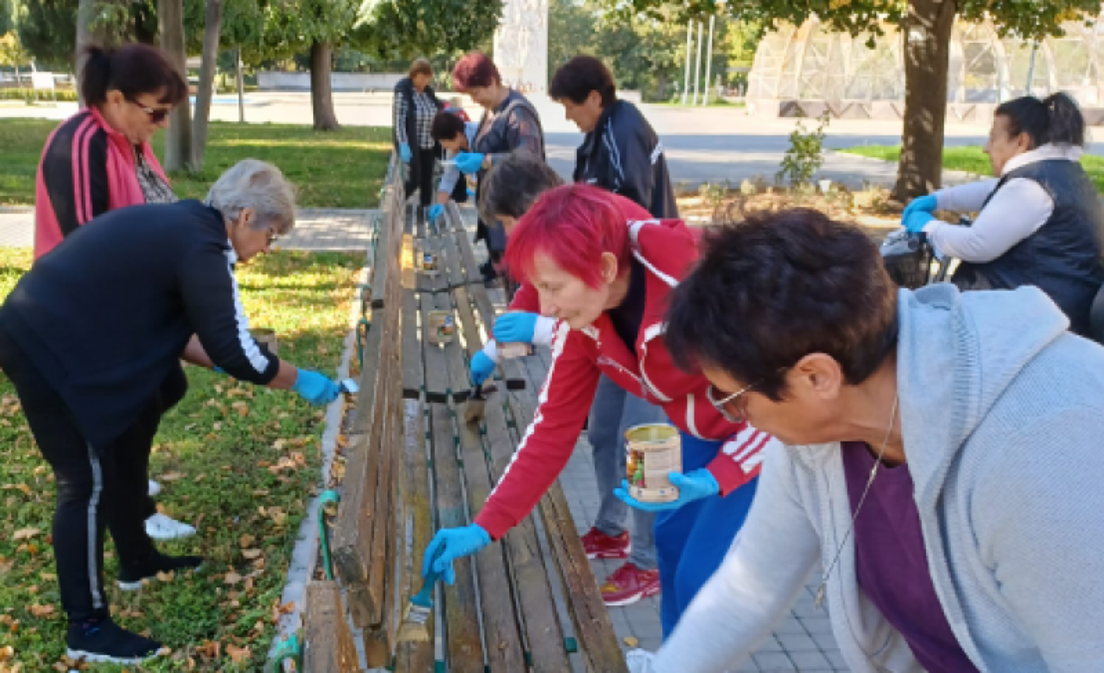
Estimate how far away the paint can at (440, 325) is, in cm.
516.4
